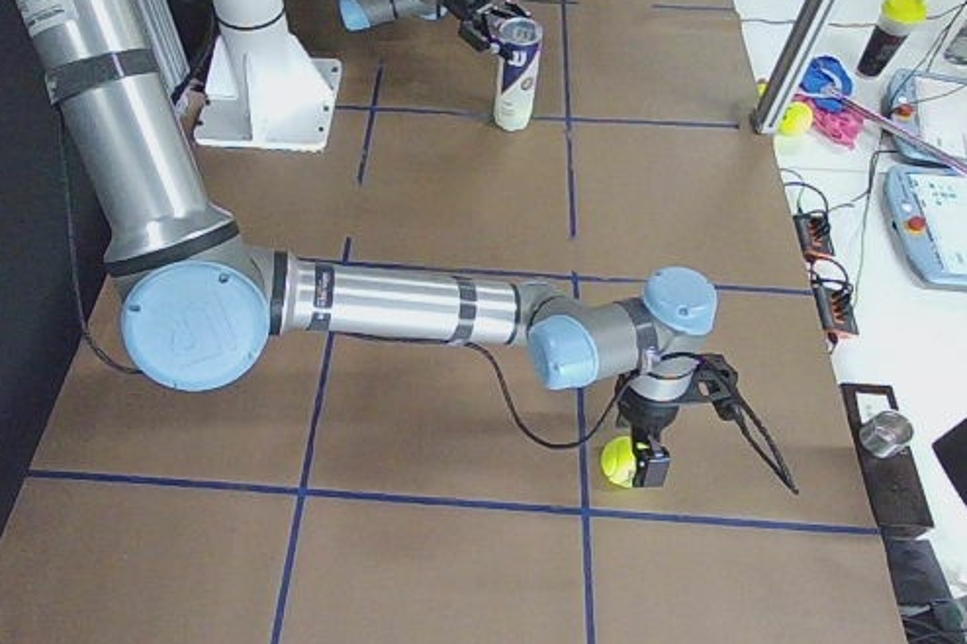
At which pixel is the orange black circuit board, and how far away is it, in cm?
(813, 228), 138.1 cm
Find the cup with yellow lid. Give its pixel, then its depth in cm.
(899, 12), 156.2 cm
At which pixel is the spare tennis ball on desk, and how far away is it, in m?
(795, 118), 1.545 m
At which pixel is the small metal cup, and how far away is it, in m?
(887, 433), 1.083 m
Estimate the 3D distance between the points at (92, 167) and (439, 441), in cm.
63.6
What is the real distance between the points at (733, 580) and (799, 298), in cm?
49.9
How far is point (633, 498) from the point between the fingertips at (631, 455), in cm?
7.8
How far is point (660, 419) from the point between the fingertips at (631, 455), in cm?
14.0
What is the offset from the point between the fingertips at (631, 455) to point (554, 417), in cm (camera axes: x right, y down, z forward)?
-8.7, -3.2, 10.6
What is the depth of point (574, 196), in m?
1.34
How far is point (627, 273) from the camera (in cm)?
124.3
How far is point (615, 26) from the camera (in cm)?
163.8
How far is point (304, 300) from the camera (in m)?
0.77
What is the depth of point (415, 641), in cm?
91.2
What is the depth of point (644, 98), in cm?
150.1
